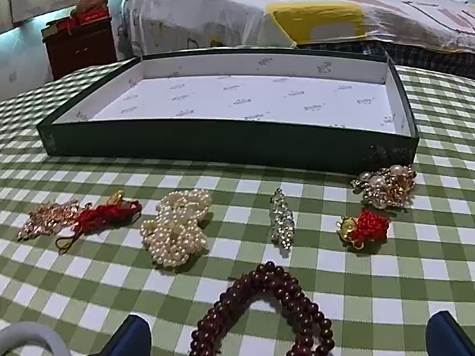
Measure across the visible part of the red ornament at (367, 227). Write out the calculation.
True size ≈ 2.9 cm
Opposite edges: (339, 238), (388, 220)
Size in pixels = sqrt((388 - 339)^2 + (238 - 220)^2) = 52 px
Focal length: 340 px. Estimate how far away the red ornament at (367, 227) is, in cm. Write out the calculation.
Distance = focal length * true size / size in pixels = 340 * 2.9 / 52 = 19.0 cm
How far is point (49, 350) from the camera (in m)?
0.132
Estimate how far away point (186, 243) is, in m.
0.171
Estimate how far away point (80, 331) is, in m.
0.143
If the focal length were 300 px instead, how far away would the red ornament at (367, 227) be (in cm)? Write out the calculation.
Distance = focal length * true size / size in pixels = 300 * 2.9 / 52 = 16.7 cm
